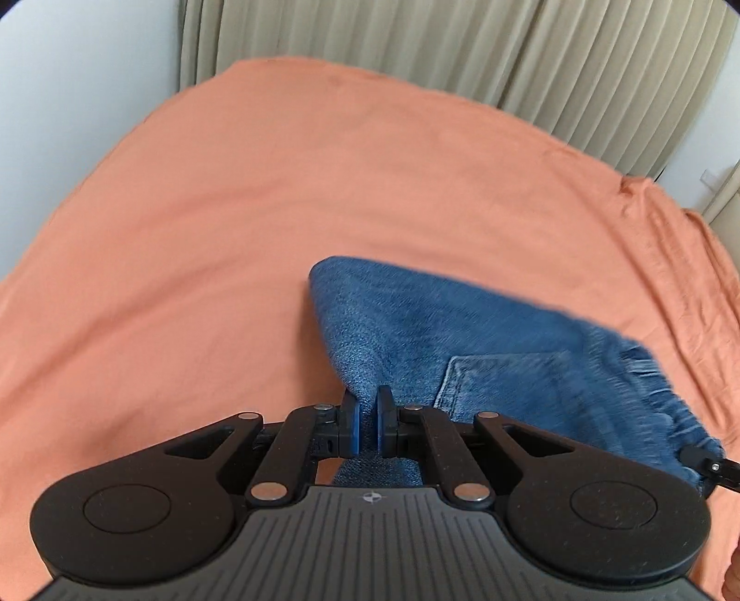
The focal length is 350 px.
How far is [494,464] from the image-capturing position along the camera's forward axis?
79 mm

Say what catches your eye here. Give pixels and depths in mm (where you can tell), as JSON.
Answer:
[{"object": "jeans", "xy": [462, 337]}, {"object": "orange bedsheet", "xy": [231, 230], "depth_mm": 260}]

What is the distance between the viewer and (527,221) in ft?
1.440

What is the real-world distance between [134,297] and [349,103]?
19.36 inches

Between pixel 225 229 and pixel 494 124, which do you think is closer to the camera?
pixel 225 229

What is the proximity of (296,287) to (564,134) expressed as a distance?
5.231 feet

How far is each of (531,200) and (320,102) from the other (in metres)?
0.372

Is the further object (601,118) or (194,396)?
(601,118)

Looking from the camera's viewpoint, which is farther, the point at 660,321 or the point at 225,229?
the point at 660,321

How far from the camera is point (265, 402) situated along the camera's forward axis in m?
0.190

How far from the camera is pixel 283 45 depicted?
955 mm

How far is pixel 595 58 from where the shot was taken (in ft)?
3.173

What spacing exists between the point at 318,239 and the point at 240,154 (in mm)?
152

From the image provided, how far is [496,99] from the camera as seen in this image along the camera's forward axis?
120.7cm

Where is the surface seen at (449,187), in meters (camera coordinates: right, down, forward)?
(0.098, -0.158, 0.426)

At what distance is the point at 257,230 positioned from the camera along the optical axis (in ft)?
0.890

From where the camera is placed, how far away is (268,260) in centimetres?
25.5

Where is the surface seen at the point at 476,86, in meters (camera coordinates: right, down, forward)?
(0.403, -0.880, 1.131)
